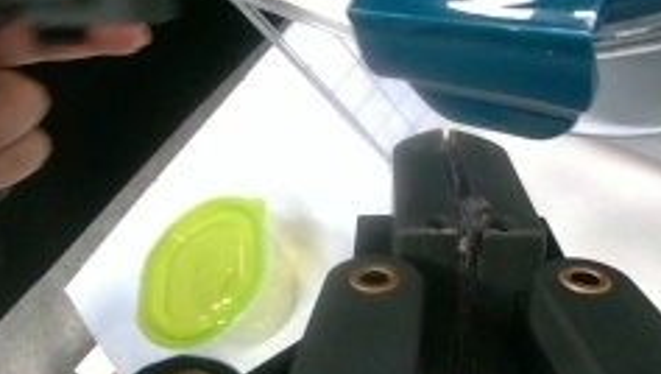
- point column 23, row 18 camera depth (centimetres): 16
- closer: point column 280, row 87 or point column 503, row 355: point column 503, row 355
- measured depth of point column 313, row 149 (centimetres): 50
